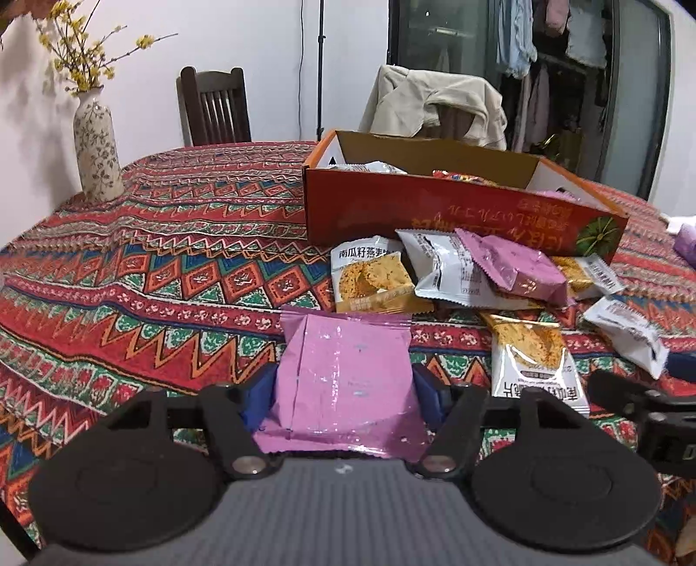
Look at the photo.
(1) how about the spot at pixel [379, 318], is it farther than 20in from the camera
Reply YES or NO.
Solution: NO.
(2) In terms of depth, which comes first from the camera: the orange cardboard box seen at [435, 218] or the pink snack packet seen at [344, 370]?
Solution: pink snack packet
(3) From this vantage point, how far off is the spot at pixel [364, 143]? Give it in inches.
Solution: 16.9
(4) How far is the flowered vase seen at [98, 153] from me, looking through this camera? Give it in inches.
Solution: 14.0
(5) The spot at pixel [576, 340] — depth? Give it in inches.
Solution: 7.5
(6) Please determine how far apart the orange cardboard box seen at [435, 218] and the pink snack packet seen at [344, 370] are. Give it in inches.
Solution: 6.6
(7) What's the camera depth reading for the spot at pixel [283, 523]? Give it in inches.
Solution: 1.7
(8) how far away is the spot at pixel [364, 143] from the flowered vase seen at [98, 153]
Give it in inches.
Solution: 16.1
